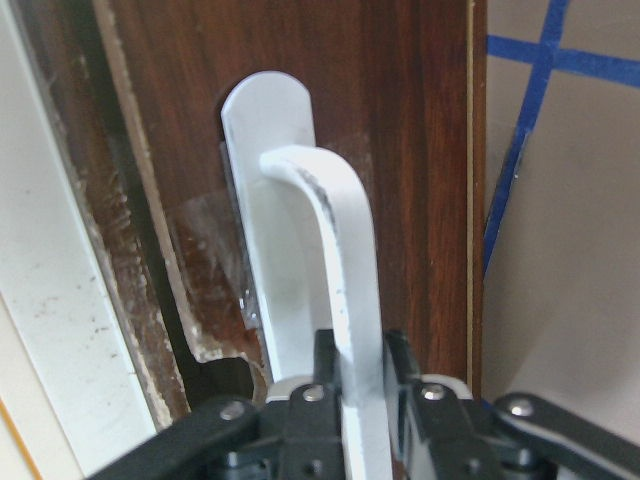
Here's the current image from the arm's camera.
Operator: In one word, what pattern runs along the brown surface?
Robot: Woodgrain
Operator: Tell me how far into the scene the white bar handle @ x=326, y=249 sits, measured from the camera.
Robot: About 12.4 centimeters
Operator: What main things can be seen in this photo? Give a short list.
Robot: Handle, brown wooden panel, blue tape, black gripper
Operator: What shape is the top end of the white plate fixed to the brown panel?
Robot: Rounded
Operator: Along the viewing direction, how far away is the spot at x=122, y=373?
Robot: About 16.8 centimeters
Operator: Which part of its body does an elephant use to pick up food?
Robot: Its trunk
